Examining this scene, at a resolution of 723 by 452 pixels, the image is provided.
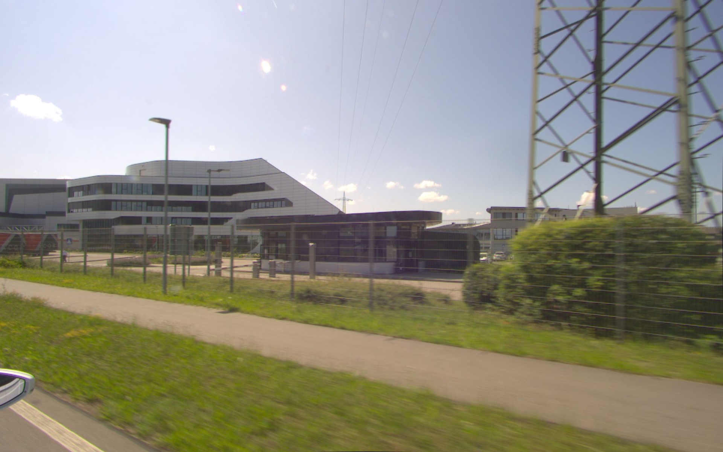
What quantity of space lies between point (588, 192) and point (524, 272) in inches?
260

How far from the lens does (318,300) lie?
1010 centimetres

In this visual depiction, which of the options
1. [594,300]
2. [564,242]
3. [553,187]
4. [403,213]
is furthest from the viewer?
[403,213]

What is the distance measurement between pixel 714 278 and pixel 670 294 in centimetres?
63

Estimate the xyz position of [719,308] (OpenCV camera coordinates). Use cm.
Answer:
(565, 115, 585)

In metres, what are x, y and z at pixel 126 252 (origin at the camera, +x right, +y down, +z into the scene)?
(-9.52, 0.75, 14.93)

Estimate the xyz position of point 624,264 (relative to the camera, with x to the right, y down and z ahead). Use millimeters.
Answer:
(4257, 490, 5999)

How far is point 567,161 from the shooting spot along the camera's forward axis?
11.8 m

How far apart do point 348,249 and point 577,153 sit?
6449 mm

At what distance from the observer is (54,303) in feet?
29.6

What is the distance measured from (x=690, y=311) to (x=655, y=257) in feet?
3.08

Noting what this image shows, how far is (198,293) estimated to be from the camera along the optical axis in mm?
10940

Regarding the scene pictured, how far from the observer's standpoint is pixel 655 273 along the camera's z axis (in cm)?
628

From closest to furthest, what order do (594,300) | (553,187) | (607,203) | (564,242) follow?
(564,242) → (594,300) → (553,187) → (607,203)

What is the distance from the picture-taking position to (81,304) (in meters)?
9.06

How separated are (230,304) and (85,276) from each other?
10356mm

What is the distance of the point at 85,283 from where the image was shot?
1323 cm

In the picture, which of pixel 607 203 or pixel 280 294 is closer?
pixel 280 294

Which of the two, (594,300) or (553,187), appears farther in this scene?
(553,187)

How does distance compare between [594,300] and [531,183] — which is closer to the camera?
[594,300]

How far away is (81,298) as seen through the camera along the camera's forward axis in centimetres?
1015

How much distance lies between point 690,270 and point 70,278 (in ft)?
61.8

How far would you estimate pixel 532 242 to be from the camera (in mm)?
7841
